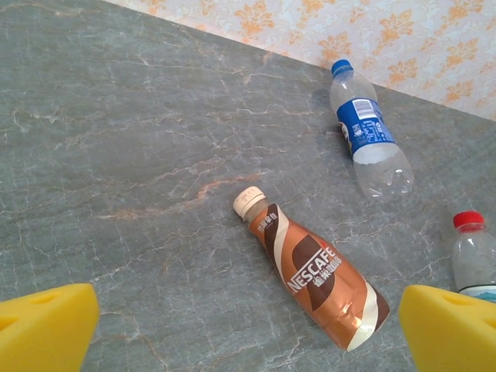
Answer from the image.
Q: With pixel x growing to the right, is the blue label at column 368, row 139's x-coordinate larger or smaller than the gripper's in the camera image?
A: Larger
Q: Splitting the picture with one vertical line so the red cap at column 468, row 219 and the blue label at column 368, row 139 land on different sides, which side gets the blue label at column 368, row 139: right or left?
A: Left
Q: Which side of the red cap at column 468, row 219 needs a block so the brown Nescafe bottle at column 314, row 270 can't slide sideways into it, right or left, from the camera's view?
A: Left
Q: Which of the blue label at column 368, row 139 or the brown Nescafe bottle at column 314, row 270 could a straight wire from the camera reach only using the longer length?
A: The blue label
